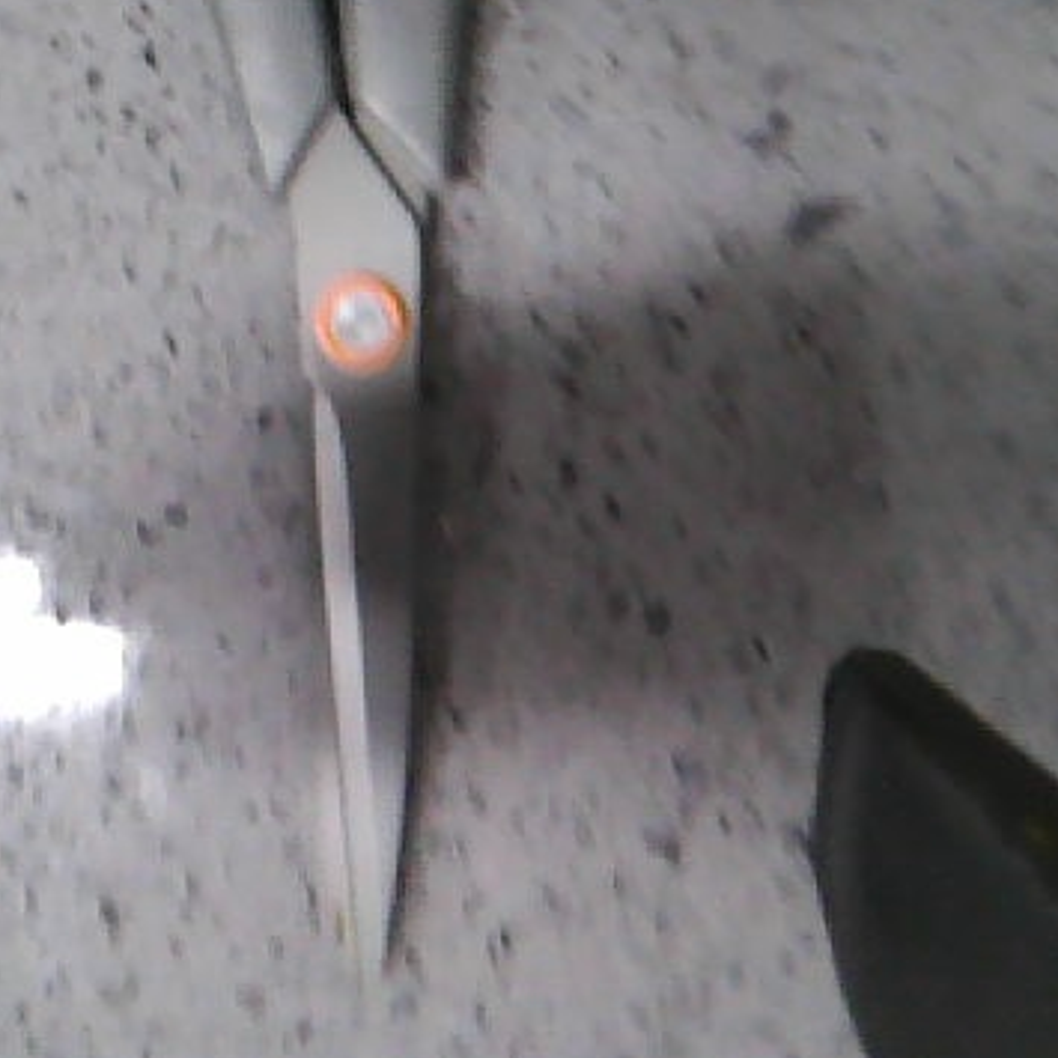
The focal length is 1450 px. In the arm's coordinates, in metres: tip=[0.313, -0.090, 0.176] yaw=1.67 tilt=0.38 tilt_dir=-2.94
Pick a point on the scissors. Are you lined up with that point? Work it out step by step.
Scissors: pixel (341, 22)
Spot straight below the gripper: (441, 619)
Error right in the image ≈ -0.010 m
Error up in the image ≈ 0.072 m
Image right, in the arm's axes = (cos(yaw), sin(yaw)) = (cos(1.67), sin(1.67)) = (-0.099, 0.995)
Image up, in the arm's axes = (-sin(yaw), cos(yaw)) = (-0.995, -0.099)
Move = error right × image right + error up × image up = -0.010 × (-0.099, 0.995) + 0.072 × (-0.995, -0.099) = (-0.071, -0.017) m
Target = tip + move = (0.313, -0.090) + (-0.071, -0.017) = (0.242, -0.107) m
Length of the move = √((-0.071)² + (-0.017)²) = 0.073 m
Lined up (within 0.02 m)? 0.073 ≥ 0.02, so no
